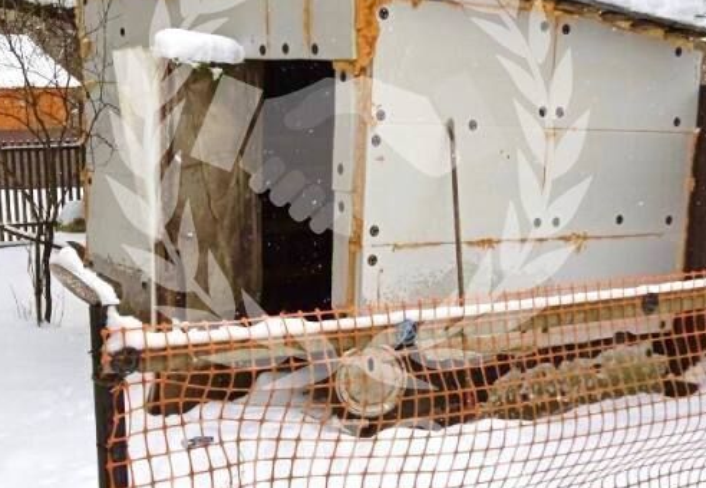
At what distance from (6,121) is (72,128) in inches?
576

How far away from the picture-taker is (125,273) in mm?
6644

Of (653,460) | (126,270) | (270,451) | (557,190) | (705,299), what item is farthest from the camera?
(126,270)

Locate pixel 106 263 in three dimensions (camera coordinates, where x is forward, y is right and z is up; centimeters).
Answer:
(695, -194, -15)

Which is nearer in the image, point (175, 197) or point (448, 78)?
point (448, 78)

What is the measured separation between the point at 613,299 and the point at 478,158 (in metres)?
3.02

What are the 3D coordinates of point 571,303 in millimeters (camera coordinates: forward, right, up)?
(2215, 548, -148)

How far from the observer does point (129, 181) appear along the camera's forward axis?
663cm

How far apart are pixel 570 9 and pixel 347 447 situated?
2.93 m

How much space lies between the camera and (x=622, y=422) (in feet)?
18.1

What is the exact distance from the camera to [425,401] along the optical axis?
5.52 meters

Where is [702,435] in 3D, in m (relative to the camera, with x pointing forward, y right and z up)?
(4.48, 1.76, -0.96)

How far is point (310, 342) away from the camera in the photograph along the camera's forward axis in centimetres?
220

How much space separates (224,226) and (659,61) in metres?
3.18

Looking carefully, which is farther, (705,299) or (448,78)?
(448,78)

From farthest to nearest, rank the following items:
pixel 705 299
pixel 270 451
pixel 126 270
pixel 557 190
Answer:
1. pixel 126 270
2. pixel 557 190
3. pixel 270 451
4. pixel 705 299

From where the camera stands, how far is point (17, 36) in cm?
907

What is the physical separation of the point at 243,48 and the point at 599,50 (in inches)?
88.7

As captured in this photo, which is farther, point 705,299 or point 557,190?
point 557,190

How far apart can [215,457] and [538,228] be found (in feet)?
7.98

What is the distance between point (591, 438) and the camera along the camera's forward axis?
4.79 metres

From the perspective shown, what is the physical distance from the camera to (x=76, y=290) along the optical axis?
5.83 ft

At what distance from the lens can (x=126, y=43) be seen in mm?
6571
